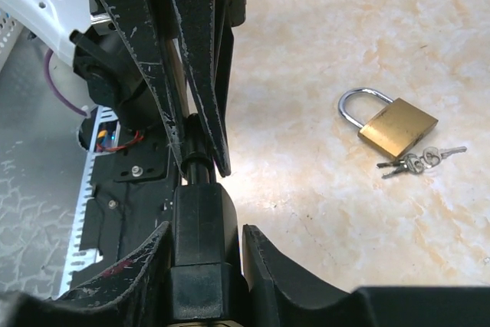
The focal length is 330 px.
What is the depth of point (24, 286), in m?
0.376
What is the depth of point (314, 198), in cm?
35.6
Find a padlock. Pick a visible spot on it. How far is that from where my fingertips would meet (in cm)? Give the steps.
Where the fingertips would meet: pixel (212, 231), depth ≈ 14.9 cm
Padlock: pixel (401, 124), depth ≈ 35.5 cm
Forward = object depth - fingertip depth = 35.5 - 14.9 = 20.6 cm
Right of the fingertips ≈ 19.7 cm
Down from the fingertips ≈ -8.5 cm
Total distance = √(forward² + right² + down²) = √(20.6² + 19.7² + (-8.5)²) = 29.7 cm
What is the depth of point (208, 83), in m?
0.129
